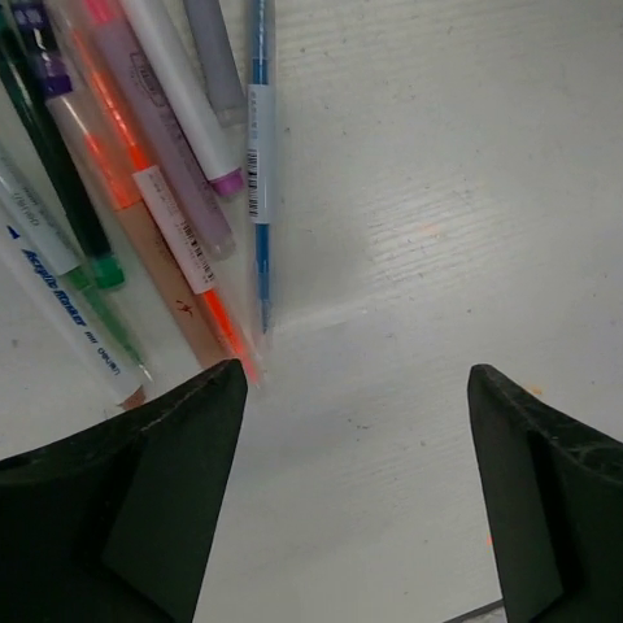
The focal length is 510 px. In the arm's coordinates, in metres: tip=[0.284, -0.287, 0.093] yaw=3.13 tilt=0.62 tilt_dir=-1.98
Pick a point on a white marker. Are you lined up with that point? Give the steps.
White marker: at (158, 29)
Where the gripper would land if it went straight down: (316, 303)
Offset right in the picture ≈ -0.050 m
Offset up in the picture ≈ 0.098 m
Picture right, in the arm's axes = (cos(yaw), sin(yaw)) = (cos(3.13), sin(3.13)) = (-1.000, 0.012)
Picture up, in the arm's axes = (-sin(yaw), cos(yaw)) = (-0.012, -1.000)
Move = offset right × picture right + offset up × picture up = -0.050 × (-1.000, 0.012) + 0.098 × (-0.012, -1.000) = (0.049, -0.099) m
Target = tip + move = (0.284, -0.287) + (0.049, -0.099) = (0.333, -0.386) m
Length of the move = √(0.049² + (-0.099)²) = 0.110 m
Lined up (within 0.02 m)? 0.110 ≥ 0.02, so no
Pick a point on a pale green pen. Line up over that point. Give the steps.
Pale green pen: at (14, 194)
Where the gripper would land if it went straight down: (316, 303)
Offset right in the picture ≈ -0.103 m
Offset up in the picture ≈ 0.048 m
Picture right, in the arm's axes = (cos(yaw), sin(yaw)) = (cos(3.13), sin(3.13)) = (-1.000, 0.012)
Picture up, in the arm's axes = (-sin(yaw), cos(yaw)) = (-0.012, -1.000)
Move = offset right × picture right + offset up × picture up = -0.103 × (-1.000, 0.012) + 0.048 × (-0.012, -1.000) = (0.102, -0.049) m
Target = tip + move = (0.284, -0.287) + (0.102, -0.049) = (0.386, -0.336) m
Length of the move = √(0.102² + (-0.049)²) = 0.113 m
Lined up before moving (within 0.02 m)? 0.113 ≥ 0.02, so no
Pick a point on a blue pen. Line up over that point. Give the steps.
Blue pen: at (260, 90)
Where the gripper would land if it went straight down: (316, 303)
Offset right in the picture ≈ -0.019 m
Offset up in the picture ≈ 0.082 m
Picture right, in the arm's axes = (cos(yaw), sin(yaw)) = (cos(3.13), sin(3.13)) = (-1.000, 0.012)
Picture up, in the arm's axes = (-sin(yaw), cos(yaw)) = (-0.012, -1.000)
Move = offset right × picture right + offset up × picture up = -0.019 × (-1.000, 0.012) + 0.082 × (-0.012, -1.000) = (0.018, -0.082) m
Target = tip + move = (0.284, -0.287) + (0.018, -0.082) = (0.302, -0.369) m
Length of the move = √(0.018² + (-0.082)²) = 0.084 m
Lined up before moving (within 0.02 m)? 0.084 ≥ 0.02, so no
